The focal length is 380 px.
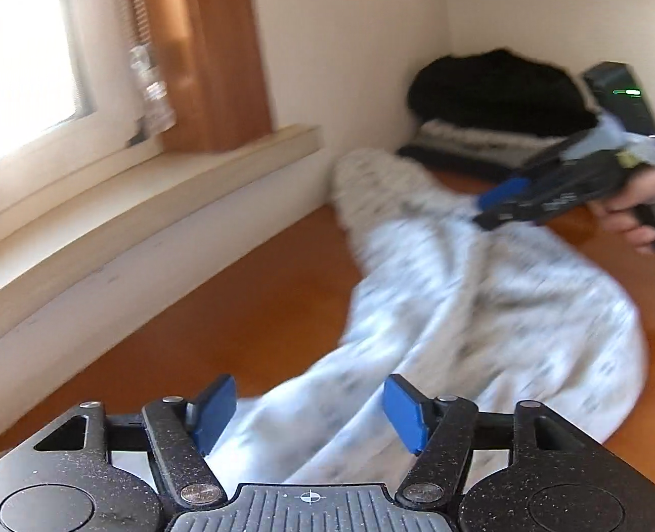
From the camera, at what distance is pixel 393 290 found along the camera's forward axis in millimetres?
291

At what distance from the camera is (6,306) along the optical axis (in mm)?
167

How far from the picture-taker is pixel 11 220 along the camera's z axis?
252mm

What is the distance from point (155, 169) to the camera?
30.8 centimetres

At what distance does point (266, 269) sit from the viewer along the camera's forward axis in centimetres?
35.0

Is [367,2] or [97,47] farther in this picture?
[367,2]

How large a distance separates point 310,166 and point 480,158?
0.253 m

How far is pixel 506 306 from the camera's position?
263mm

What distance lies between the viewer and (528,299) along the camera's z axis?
26.3 cm

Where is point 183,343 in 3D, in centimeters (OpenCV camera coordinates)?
(-11.1, 5.9, 27.3)

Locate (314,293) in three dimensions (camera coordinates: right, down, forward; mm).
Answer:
(-11, 23, 310)

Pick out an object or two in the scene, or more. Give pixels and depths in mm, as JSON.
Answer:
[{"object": "garment", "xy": [480, 298], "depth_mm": 272}, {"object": "wooden table", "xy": [221, 314], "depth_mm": 300}]

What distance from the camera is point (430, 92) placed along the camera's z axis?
1.777 ft

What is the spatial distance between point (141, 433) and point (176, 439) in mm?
15

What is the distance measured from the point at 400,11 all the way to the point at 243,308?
1.709 ft

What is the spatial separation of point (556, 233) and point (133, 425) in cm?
42.1

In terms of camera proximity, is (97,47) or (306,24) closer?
(97,47)

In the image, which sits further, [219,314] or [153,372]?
[219,314]
